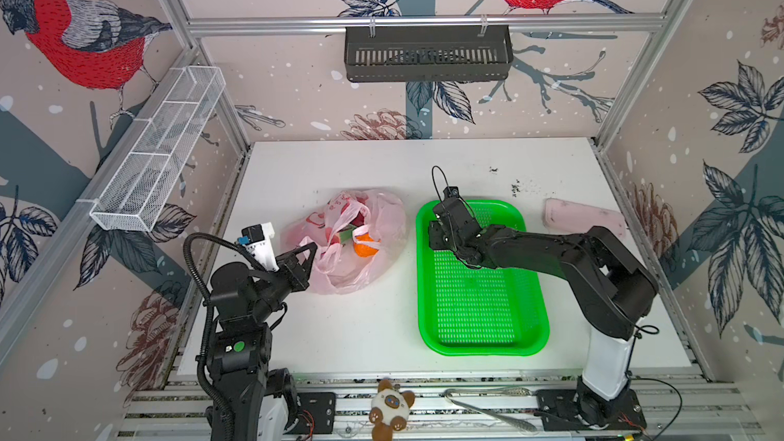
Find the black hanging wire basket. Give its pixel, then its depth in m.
(373, 54), 0.974 m
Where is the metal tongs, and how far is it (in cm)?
(517, 392), 77.1 cm
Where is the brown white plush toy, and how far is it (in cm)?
(391, 406), 72.5 cm
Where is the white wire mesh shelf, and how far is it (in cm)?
(180, 113), 88.9 cm
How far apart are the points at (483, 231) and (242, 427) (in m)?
0.49
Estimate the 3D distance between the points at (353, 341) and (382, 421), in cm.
18.2
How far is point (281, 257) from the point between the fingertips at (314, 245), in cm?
8.6
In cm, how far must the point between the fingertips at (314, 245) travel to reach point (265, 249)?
11.5
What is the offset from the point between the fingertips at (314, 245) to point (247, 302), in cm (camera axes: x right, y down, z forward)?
-6.4, 5.7, -17.4
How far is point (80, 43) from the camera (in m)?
0.68
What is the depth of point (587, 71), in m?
1.10
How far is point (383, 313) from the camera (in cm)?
89.0
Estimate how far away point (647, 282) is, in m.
0.52
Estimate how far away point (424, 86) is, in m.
1.15
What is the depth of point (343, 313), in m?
0.88
